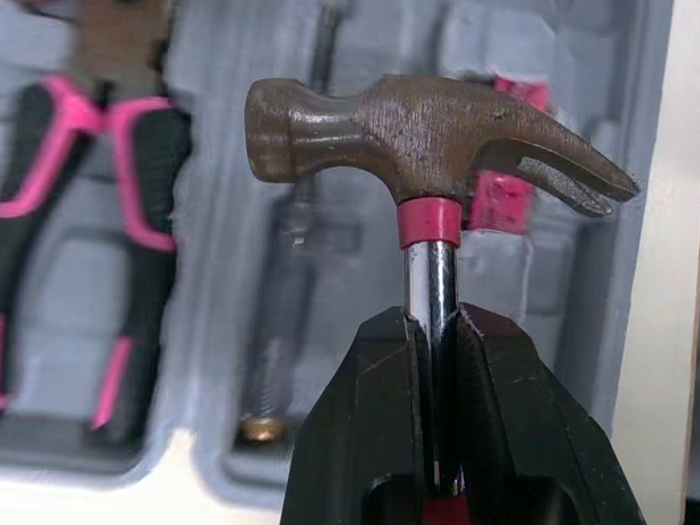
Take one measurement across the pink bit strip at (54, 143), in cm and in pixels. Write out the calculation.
Actual size ~ 3.8 cm
Edges: (23, 215), (78, 92)
Size in pixels = sqrt((78 - 23)**2 + (215 - 92)**2) = 135 px
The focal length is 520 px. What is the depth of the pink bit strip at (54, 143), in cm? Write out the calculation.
Distance = focal length * actual size / size in pixels = 520 * 3.8 / 135 = 14.6 cm
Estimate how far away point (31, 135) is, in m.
0.145
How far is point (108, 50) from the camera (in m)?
0.147
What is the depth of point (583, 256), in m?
0.164
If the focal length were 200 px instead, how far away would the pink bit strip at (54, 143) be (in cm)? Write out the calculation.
Distance = focal length * actual size / size in pixels = 200 * 3.8 / 135 = 5.6 cm
